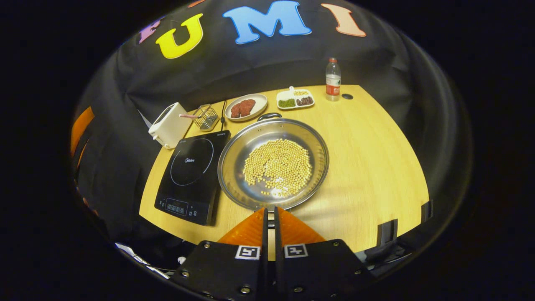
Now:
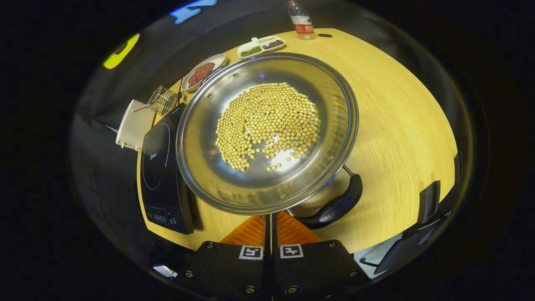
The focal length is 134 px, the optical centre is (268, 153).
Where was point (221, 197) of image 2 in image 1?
[250, 202]
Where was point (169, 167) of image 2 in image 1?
[205, 174]
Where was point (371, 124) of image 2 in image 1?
[350, 178]
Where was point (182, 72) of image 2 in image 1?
[225, 95]
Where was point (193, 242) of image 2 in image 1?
[196, 236]
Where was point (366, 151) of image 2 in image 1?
[341, 194]
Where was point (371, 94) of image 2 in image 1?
[359, 158]
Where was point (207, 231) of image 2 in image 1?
[217, 228]
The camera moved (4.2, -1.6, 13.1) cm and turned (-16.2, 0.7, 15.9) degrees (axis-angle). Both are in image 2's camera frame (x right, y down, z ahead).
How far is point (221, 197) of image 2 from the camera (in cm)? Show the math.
Same point in image 1: (250, 202)
Lens distortion: too large to triangulate
Depth by eye ≈ 15.2 cm
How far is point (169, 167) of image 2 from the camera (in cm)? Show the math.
Same point in image 1: (205, 174)
Lens distortion: too large to triangulate
Depth by eye ≈ 22.1 cm
